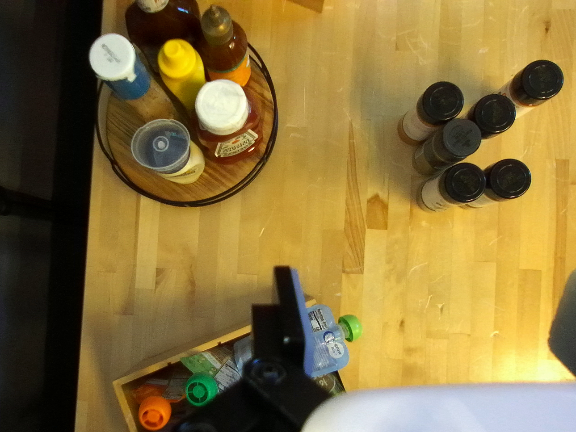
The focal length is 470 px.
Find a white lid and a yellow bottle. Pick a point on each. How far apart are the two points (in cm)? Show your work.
White lid: pixel (222, 101), depth ~ 46.9 cm
Yellow bottle: pixel (180, 64), depth ~ 48.1 cm
Offset across the image ~ 6.0 cm
Depth offset = 48.1 - 46.9 = 1.2 cm
Total distance = sqrt(offset across the image**2 + depth offset**2) = sqrt(6.0**2 + 1.2**2) = 6.1 cm
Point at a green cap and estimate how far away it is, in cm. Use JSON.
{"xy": [201, 386], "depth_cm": 48.3}
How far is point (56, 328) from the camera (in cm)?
88.4
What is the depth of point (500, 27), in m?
0.620
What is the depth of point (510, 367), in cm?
60.6
